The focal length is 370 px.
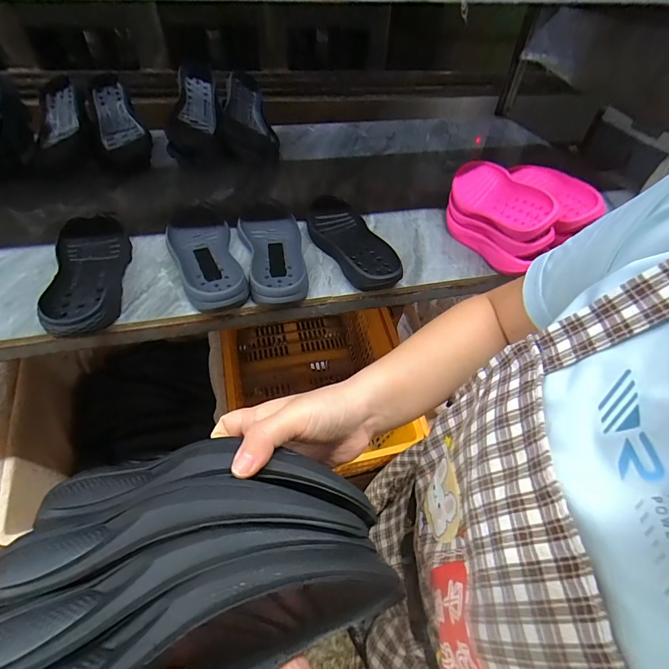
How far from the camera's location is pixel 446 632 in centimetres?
22.7

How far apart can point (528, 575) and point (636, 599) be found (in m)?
0.041

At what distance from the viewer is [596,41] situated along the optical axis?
925mm

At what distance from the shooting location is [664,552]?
6.02 inches

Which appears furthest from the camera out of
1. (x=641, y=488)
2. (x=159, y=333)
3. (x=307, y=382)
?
(x=307, y=382)

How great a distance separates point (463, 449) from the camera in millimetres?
247

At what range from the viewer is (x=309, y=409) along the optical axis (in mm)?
248

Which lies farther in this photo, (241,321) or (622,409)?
(241,321)

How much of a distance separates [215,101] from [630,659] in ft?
3.826

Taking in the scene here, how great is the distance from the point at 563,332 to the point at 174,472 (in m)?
0.259

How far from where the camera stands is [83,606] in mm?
213

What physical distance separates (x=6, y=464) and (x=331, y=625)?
87.9 cm

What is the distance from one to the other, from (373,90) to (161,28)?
3.522 ft

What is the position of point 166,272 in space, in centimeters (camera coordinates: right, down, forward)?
(-28.0, -10.2, 61.1)

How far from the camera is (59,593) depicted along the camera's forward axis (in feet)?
0.729

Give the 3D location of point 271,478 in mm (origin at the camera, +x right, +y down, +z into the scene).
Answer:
(-40, 90, 230)

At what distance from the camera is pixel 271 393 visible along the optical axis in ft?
4.374

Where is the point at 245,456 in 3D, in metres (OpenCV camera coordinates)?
(-0.055, 0.075, 0.226)

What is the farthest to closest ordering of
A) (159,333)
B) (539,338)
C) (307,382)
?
(307,382), (159,333), (539,338)

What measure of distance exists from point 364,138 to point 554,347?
1033 mm

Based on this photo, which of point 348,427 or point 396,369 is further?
point 396,369

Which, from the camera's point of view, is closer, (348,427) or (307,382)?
(348,427)

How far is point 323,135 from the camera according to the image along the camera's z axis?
1063 mm
